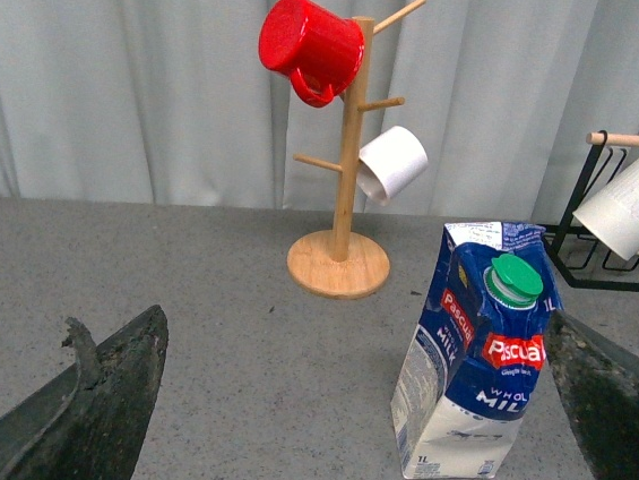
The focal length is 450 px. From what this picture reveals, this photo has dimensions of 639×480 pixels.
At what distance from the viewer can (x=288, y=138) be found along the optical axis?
0.61 m

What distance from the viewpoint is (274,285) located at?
0.54m

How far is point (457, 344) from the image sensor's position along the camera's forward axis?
302 millimetres

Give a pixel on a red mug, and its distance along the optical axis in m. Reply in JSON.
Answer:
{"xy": [311, 48], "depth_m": 0.375}

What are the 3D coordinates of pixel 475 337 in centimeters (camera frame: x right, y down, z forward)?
(9.1, 5.7, 26.5)

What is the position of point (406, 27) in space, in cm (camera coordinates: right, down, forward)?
(10.5, -25.6, 54.5)

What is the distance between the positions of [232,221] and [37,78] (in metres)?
0.31

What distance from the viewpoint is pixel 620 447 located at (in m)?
0.08

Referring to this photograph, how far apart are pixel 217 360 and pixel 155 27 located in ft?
1.36

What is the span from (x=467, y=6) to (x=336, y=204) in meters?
0.29

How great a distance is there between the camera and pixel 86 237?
1.959 ft

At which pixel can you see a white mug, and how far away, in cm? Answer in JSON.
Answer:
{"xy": [393, 163], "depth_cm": 49.8}

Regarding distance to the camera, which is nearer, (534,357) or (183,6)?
(534,357)

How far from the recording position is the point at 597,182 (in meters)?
0.60

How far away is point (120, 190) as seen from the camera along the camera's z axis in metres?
0.67

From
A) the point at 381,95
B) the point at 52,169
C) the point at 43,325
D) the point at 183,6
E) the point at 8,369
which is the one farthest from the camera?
the point at 52,169

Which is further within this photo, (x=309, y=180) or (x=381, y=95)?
(x=309, y=180)

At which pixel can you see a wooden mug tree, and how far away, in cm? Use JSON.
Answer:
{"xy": [339, 263], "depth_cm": 56.8}

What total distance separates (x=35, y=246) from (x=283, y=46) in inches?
16.72

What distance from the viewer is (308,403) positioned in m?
0.41
